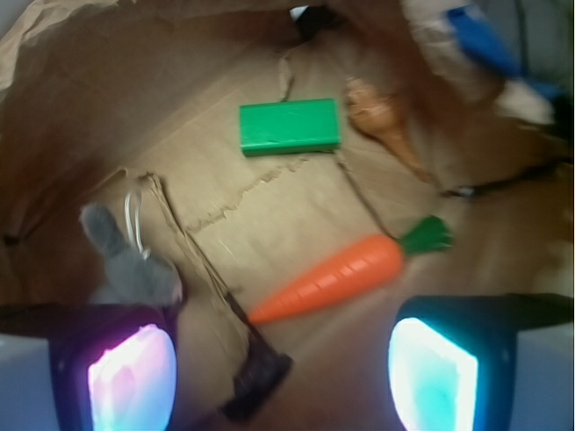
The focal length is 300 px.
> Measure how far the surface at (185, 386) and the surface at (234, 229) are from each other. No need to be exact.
Just about 0.10 m.
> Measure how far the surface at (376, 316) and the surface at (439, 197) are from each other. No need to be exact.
Just about 0.09 m.
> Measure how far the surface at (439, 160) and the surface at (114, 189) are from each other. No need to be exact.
Just about 0.21 m.
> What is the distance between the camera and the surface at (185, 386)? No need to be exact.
About 0.17 m.
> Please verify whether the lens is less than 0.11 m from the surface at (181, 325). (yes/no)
no
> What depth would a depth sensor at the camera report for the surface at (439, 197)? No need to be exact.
I'd say 0.19 m.
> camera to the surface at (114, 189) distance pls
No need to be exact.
Looks like 0.19 m.
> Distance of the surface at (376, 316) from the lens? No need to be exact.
0.18 m.
